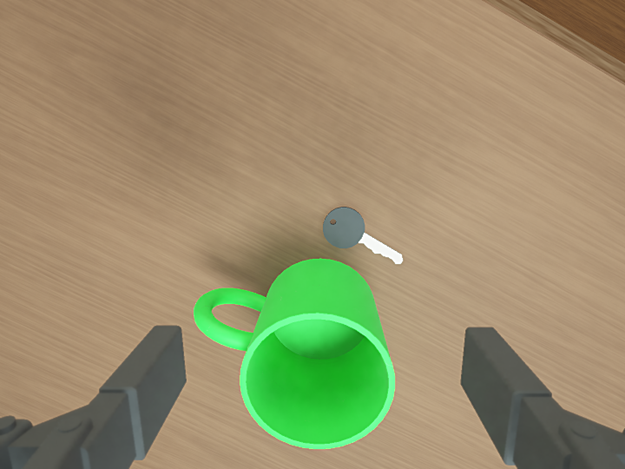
Which of the key and the mug is closer to the fingertips of the robot arm?
Answer: the key
The point at <589, 196>: how far above or below the gripper axis, as the wrist camera sees it?
Answer: up: 3.6 cm
How far should the hand move laterally to line up with the point at <542, 365>?
Answer: right: 15.7 cm
With 20 cm more along my pointing direction, would I still be short of the point at <589, 196>? (Y/N)
Answer: N
can u tell if the point at <589, 196> is left or right of gripper
Answer: right
Figure out whether the point at <4, 372> lies left or right of the hand.
Answer: left
From the hand camera, give the point at <4, 372>'s vertical offset from the gripper centerline.
Answer: down: 10.0 cm
Would a 30 cm advance of the TCP along its approach vector fall short of the point at <4, 372>? (Y/N)
Answer: N
